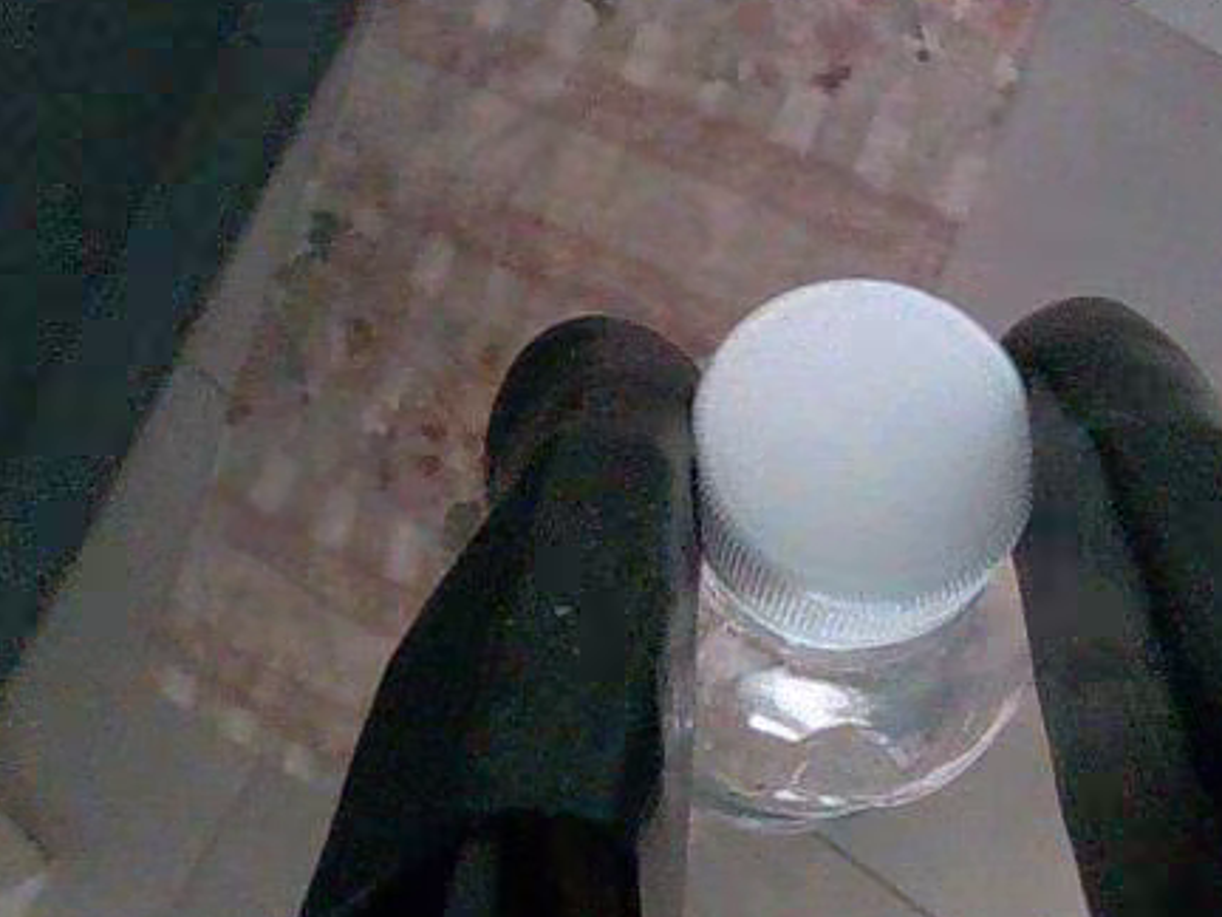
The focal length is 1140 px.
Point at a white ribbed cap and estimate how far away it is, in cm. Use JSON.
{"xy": [858, 417], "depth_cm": 9.0}
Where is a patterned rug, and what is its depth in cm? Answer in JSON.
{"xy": [652, 91], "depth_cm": 70.3}
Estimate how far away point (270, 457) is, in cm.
76.7
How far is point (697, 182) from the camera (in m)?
0.697
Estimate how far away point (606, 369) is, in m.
0.086
